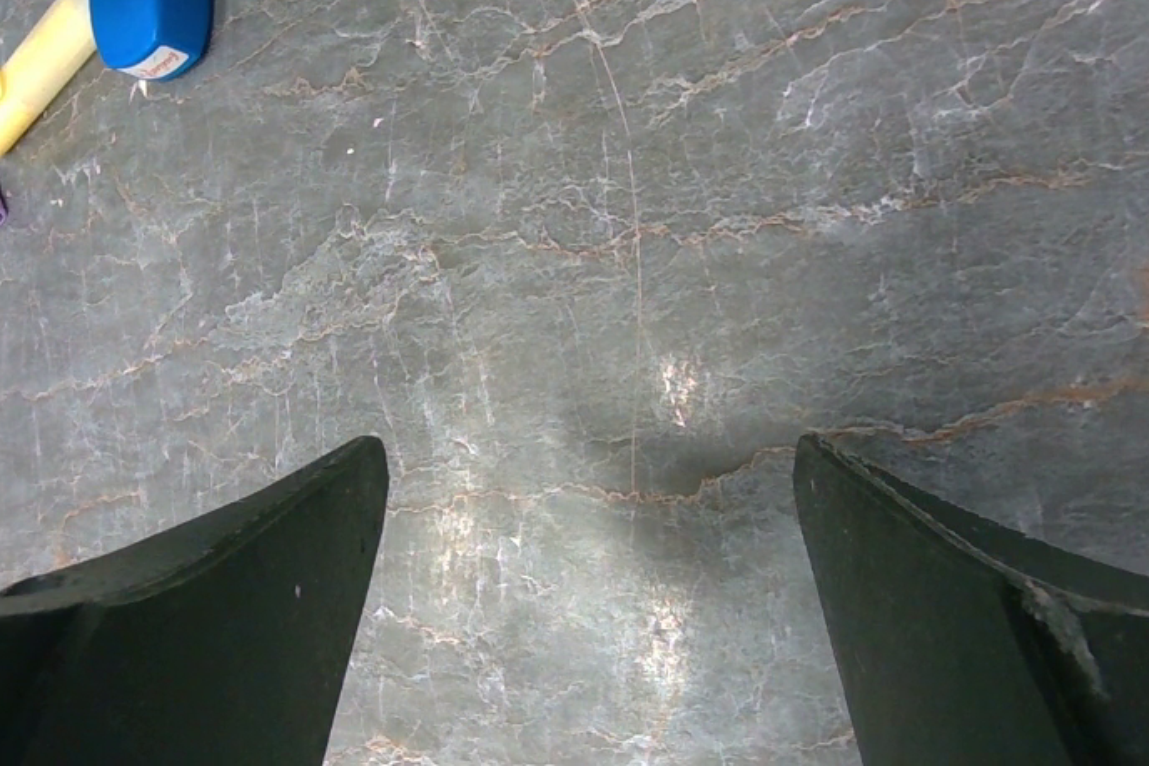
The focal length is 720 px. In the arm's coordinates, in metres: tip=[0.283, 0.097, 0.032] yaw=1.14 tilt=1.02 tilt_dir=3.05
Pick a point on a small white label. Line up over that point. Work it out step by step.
Small white label: pixel (161, 64)
Where the gripper would land: (644, 442)
Error right in the image ≈ -0.181 m
Error up in the image ≈ 0.129 m
Image right, in the arm's axes = (cos(yaw), sin(yaw)) = (cos(1.14), sin(1.14)) = (0.418, 0.909)
Image up, in the arm's axes = (-sin(yaw), cos(yaw)) = (-0.909, 0.418)
Move = error right × image right + error up × image up = -0.181 × (0.418, 0.909) + 0.129 × (-0.909, 0.418) = (-0.193, -0.111) m
New position = tip + move = (0.283, 0.097) + (-0.193, -0.111) = (0.090, -0.014) m
Distance to move = √((-0.193)² + (-0.111)²) = 0.223 m
Lined up before moving (within 0.02 m)? 0.223 ≥ 0.02, so no
